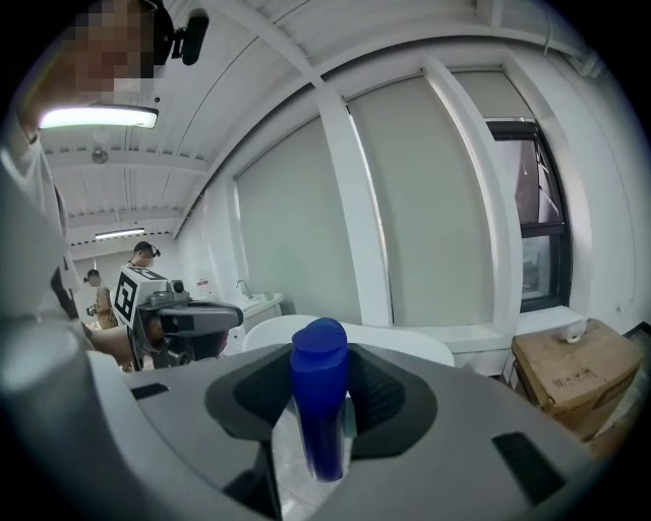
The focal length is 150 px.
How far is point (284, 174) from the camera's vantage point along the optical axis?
1465mm

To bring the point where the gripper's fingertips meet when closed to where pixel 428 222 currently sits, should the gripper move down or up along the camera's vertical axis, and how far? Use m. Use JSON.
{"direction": "up", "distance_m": 0.363}

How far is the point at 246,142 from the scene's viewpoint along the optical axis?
1463 mm

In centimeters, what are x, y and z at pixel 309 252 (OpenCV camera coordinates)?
(-13.4, -13.4, 144.3)

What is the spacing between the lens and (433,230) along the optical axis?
3.001 feet

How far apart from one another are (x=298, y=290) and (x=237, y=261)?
986 mm

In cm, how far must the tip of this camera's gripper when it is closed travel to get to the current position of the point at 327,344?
2.1

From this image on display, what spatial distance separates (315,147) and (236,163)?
3.941 feet

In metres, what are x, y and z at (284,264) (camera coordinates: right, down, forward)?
(-0.428, -0.032, 1.630)

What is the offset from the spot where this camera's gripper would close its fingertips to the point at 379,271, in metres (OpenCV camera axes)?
(0.385, -0.025, 0.896)

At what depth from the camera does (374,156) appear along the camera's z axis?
1.018 m

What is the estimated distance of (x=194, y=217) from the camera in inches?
100.68

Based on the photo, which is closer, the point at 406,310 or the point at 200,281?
the point at 406,310

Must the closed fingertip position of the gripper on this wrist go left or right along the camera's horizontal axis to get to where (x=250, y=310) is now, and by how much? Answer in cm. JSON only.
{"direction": "left", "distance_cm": 62.4}

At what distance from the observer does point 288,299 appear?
5.513ft

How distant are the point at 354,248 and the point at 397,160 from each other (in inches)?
29.55

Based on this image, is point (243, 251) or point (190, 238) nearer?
point (243, 251)

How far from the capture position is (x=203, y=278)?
2251mm

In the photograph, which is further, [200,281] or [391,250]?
[200,281]

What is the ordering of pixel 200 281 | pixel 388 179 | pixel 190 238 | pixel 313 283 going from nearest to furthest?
pixel 388 179 → pixel 313 283 → pixel 200 281 → pixel 190 238

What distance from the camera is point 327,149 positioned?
3.912 ft

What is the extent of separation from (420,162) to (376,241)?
2.229 feet

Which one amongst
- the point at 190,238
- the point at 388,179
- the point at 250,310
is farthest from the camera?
the point at 190,238

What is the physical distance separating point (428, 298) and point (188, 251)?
4.571 meters

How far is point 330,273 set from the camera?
1.367 m

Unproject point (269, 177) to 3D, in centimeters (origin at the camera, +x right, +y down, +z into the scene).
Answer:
(-63.4, -103.6, 157.8)

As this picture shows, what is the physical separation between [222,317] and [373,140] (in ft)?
4.747
